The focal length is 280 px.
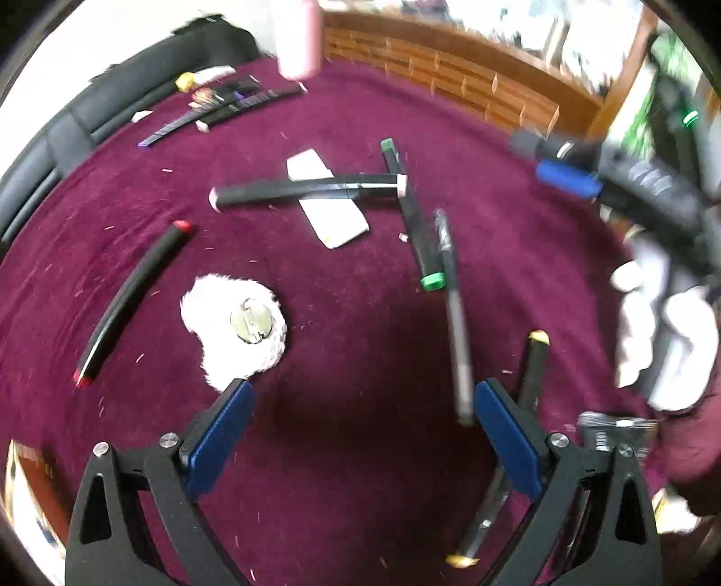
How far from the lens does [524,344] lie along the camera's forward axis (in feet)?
0.539

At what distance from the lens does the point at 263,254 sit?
18.1cm

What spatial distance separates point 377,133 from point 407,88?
0.501ft

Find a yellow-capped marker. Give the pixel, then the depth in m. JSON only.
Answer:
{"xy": [533, 369], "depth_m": 0.144}

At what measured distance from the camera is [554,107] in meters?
0.476

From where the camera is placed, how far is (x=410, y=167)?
22.8cm

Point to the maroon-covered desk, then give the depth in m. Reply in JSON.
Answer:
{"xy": [360, 450], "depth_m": 0.134}

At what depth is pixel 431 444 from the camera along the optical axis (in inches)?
5.39

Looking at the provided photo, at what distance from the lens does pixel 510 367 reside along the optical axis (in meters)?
0.157

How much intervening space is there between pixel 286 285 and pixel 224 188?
0.108 meters

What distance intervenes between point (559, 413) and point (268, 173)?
0.985 ft

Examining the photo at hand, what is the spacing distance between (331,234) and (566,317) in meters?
0.190

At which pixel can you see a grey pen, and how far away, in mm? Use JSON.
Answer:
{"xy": [455, 310], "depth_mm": 165}

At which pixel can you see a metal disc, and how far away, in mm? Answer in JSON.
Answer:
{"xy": [238, 328], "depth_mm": 147}

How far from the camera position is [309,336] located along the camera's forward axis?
0.159 metres

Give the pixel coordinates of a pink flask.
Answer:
(299,35)

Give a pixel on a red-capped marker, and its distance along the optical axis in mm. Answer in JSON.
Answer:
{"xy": [131, 297], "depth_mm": 150}

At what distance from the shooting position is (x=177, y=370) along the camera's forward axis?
0.468 feet

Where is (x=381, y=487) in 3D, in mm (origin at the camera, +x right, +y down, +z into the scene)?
(11, 98, 126)

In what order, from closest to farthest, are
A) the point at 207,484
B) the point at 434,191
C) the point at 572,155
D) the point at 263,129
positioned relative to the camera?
the point at 207,484
the point at 572,155
the point at 434,191
the point at 263,129

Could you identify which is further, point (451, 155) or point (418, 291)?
point (451, 155)

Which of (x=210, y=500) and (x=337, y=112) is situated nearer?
(x=210, y=500)

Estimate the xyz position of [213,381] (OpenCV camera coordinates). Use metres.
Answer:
(-0.087, 0.045, 0.142)
